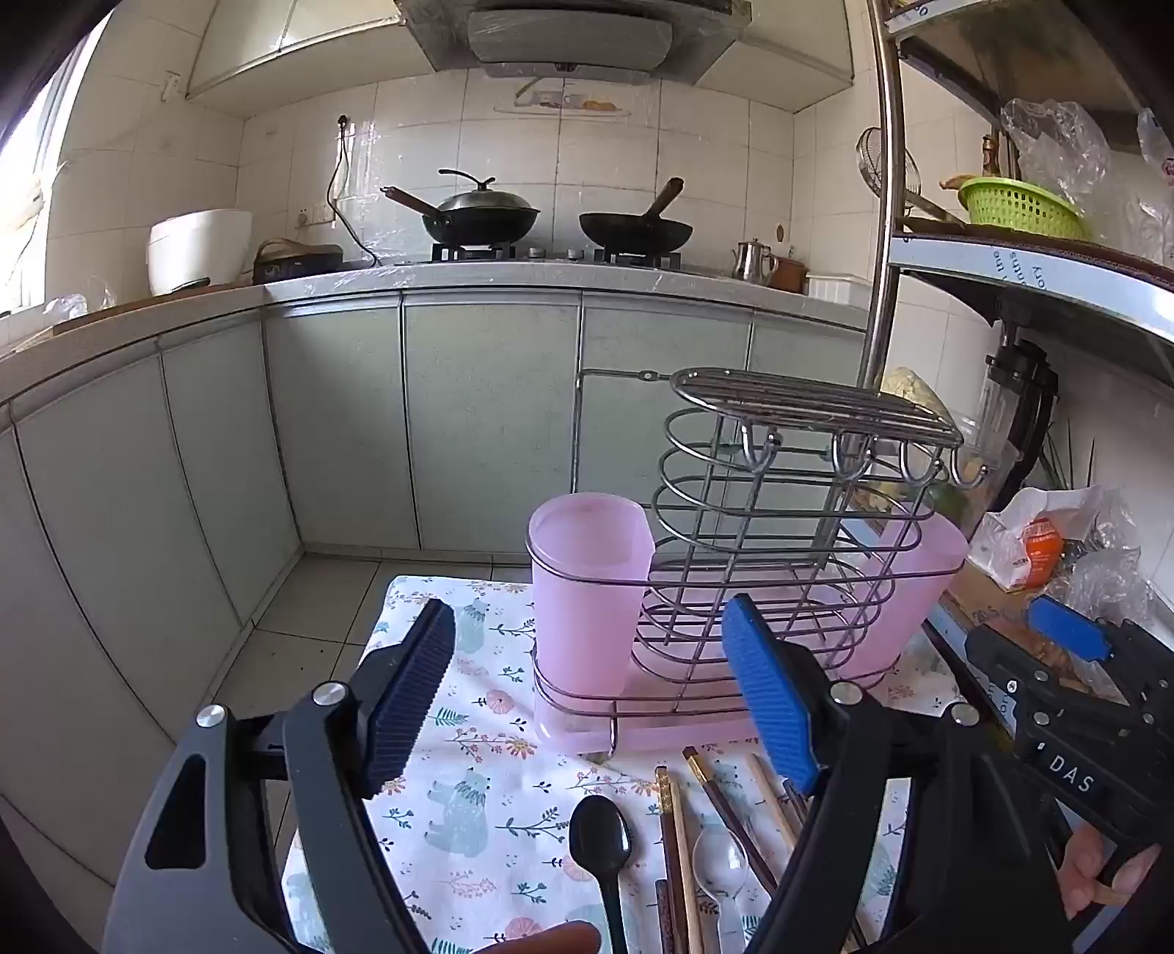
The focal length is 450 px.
object width the pink cup located at (x=585, y=534) ... 5.4 centimeters
the pink cup located at (x=585, y=534) ↔ the black spoon located at (x=601, y=839) distance ... 17.8 centimeters
